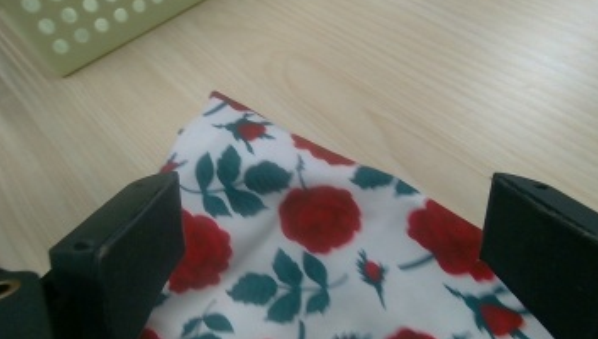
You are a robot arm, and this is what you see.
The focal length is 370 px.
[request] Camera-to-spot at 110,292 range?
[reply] 6.4 centimeters
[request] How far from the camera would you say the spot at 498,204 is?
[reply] 8.8 centimeters
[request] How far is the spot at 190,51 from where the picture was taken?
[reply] 26.4 centimeters
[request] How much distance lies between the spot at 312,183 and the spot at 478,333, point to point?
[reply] 9.4 centimeters
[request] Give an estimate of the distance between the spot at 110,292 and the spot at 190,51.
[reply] 23.1 centimeters
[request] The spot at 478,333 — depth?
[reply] 15.4 centimeters
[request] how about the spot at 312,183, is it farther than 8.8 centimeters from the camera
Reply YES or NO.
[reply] YES
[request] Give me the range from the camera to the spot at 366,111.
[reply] 22.6 centimeters
